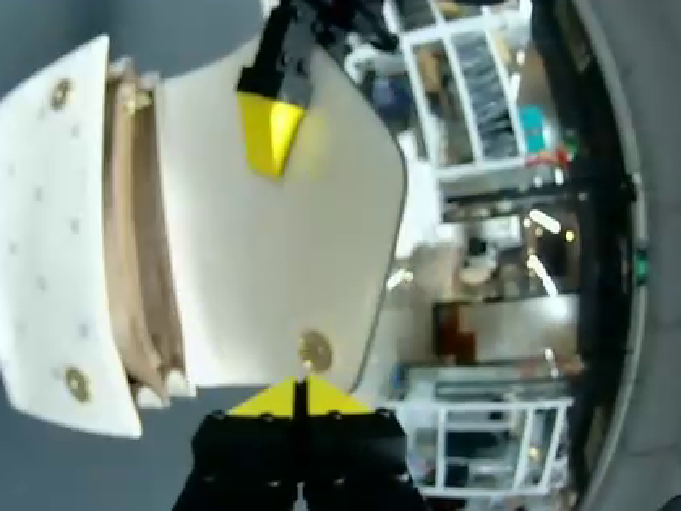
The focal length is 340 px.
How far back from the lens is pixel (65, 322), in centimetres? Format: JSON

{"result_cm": 10.9}

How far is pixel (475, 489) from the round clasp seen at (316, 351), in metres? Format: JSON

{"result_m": 4.270}

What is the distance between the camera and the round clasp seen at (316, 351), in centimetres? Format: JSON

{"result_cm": 16.7}

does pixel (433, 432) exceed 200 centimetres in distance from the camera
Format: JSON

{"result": true}

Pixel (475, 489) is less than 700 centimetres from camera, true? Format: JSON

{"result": true}

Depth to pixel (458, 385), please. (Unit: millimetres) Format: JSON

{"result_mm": 3017}

